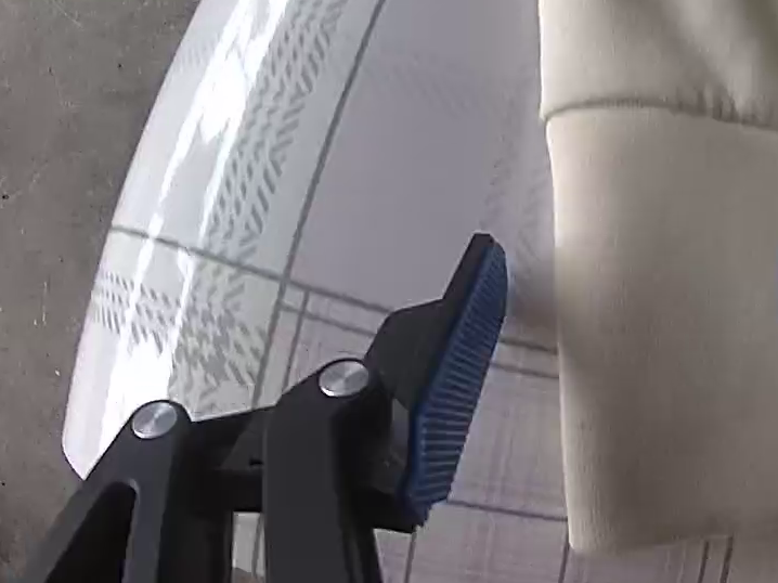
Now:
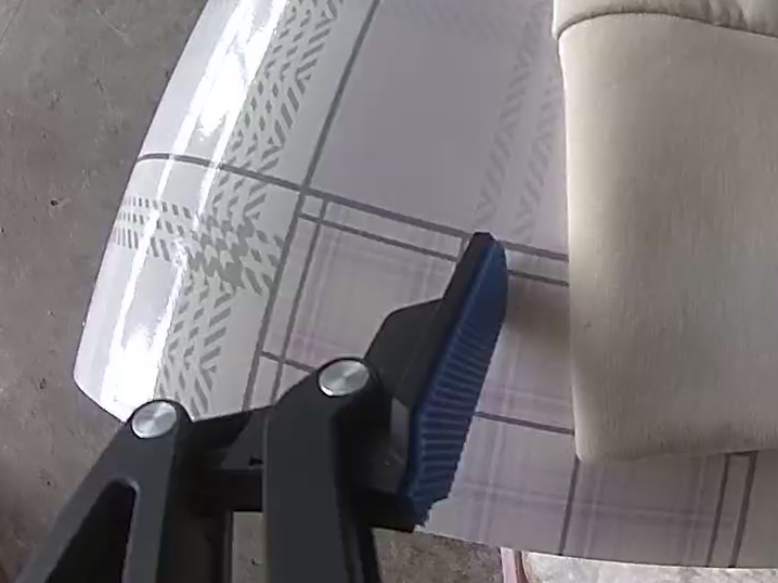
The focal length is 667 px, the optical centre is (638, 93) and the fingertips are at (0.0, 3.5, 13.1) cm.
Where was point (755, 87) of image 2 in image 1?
[743, 180]
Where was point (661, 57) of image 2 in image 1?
[653, 154]
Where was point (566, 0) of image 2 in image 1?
[554, 84]
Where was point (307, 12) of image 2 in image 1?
[280, 83]
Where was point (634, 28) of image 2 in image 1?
[626, 122]
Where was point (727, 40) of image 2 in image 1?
[718, 133]
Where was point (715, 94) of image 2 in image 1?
[704, 190]
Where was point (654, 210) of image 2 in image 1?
[644, 305]
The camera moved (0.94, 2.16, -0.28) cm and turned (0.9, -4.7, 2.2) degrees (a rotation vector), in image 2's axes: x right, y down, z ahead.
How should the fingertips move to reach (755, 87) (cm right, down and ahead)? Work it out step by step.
Same point in image 1: (743, 180)
Lens distortion: small
With the camera's turn undone = (743, 180) rotated by (-0.9, 4.7, -2.2) degrees = (804, 187)
Parallax in y = 187 - 87 = 100 px
Pixels from centre = 187 - 93 = 94 px
Depth = (focal length * move down - pixels from centre * move ahead) / parallax = (667 * 2.16 - 94 * (-0.28)) / 100 = (1440.72 - (-26.32)) / 100 = 1467.04 / 100 = 14.7 cm
Right of the camera = (x - centre x) * depth / focal length = (755 - 638) * 14.7 / 667 = 2.6 cm
Down from the camera = (y - centre y) * depth / focal length = (87 - 93) * 14.7 / 667 = -0.1 cm
From the fingertips = (right, down, depth) - fingertips = (2.6, -0.1, 14.7) - (0.0, 3.5, 13.1) = (2.6, -3.6, 1.6) cm
Between the fingers? no
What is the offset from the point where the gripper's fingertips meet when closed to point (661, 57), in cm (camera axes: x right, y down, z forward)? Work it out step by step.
Same point in image 1: (653, 154)
Lens distortion: small
With the camera's turn undone = (653, 154) rotated by (-0.9, 4.7, -2.2) degrees = (711, 163)
Parallax in y = 163 - 57 = 106 px
Pixels from centre = 163 - 93 = 70 px
Depth = (focal length * move down - pixels from centre * move ahead) / parallax = (667 * 2.16 - 70 * (-0.28)) / 106 = (1440.72 - (-19.6)) / 106 = 1460.32 / 106 = 13.8 cm
Right of the camera = (x - centre x) * depth / focal length = (661 - 638) * 13.8 / 667 = 0.5 cm
Down from the camera = (y - centre y) * depth / focal length = (57 - 93) * 13.8 / 667 = -0.7 cm
From the fingertips = (right, down, depth) - fingertips = (0.5, -0.7, 13.8) - (0.0, 3.5, 13.1) = (0.5, -4.2, 0.7) cm
Between the fingers? no
